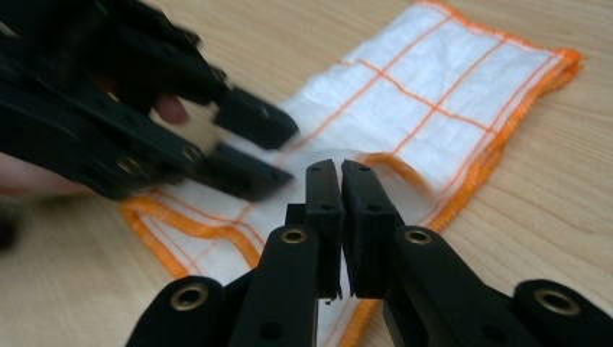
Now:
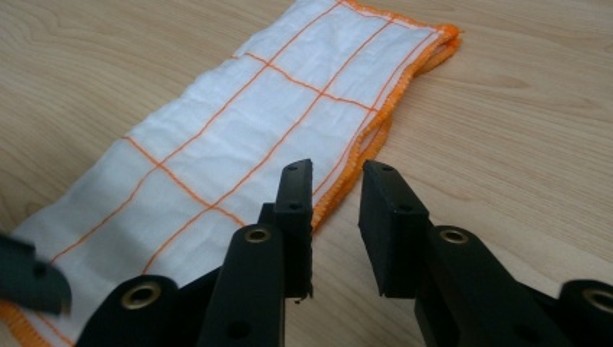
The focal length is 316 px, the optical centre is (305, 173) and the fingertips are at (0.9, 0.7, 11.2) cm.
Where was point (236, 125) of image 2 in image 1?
[352, 129]
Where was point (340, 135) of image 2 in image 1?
[457, 151]
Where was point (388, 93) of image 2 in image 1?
[507, 115]
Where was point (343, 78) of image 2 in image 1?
[457, 95]
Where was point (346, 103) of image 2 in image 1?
[461, 121]
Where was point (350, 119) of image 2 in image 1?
[467, 137]
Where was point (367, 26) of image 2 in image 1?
[479, 44]
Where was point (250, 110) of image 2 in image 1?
[365, 117]
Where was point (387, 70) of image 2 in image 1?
[506, 91]
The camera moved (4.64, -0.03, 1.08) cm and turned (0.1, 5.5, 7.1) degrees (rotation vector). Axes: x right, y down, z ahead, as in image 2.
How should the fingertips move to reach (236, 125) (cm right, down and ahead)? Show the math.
Match in image 1: (352, 129)
Lens distortion: small
Without the rotation = (352, 129) rotated by (-0.1, -5.5, -7.1) degrees = (316, 126)
Disparity in x = 316 - 236 = 80 px
Pixels from centre = 316 - 305 = 11 px
Depth = (focal length · move right - pixels from centre · move ahead) / disparity = (316 · 4.64 - 11 · 1.08) / 80 = (1466.24 - 11.88) / 80 = 1454.36 / 80 = 18.2 cm
Right of the camera = (x - centre x) · depth / focal length = (236 - 305) · 18.2 / 316 = -4.0 cm
Down from the camera = (y - centre y) · depth / focal length = (125 - 173) · 18.2 / 316 = -2.8 cm
Offset = (right, down, depth) - fingertips = (-4.0, -2.8, 18.2) - (0.9, 0.7, 11.2) = (-4.9, -3.5, 7.0) cm
If I closed now, would that point be between the fingertips? no
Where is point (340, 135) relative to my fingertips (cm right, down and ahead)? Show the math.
Match in image 1: (457, 151)
Lens distortion: small
Without the rotation = (457, 151) rotated by (-0.1, -5.5, -7.1) degrees = (418, 136)
Disparity in x = 418 - 340 = 78 px
Pixels from centre = 418 - 305 = 113 px
Depth = (focal length · move right - pixels from centre · move ahead) / disparity = (316 · 4.64 - 113 · 1.08) / 78 = (1466.24 - 122.04) / 78 = 1344.2 / 78 = 17.2 cm
Right of the camera = (x - centre x) · depth / focal length = (340 - 305) · 17.2 / 316 = 1.9 cm
Down from the camera = (y - centre y) · depth / focal length = (135 - 173) · 17.2 / 316 = -2.1 cm
Offset = (right, down, depth) - fingertips = (1.9, -2.1, 17.2) - (0.9, 0.7, 11.2) = (1.0, -2.8, 6.0) cm
If I closed now, would that point be between the fingertips? no
